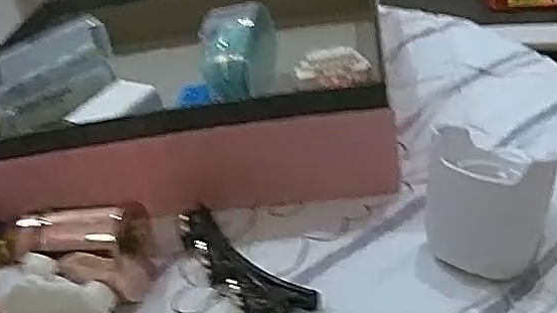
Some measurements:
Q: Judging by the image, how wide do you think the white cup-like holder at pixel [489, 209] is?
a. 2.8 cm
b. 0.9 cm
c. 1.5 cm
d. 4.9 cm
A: d
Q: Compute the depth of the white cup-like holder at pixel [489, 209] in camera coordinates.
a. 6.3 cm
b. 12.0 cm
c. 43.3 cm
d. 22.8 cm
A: d
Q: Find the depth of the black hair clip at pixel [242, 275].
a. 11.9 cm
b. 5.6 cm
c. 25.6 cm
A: c
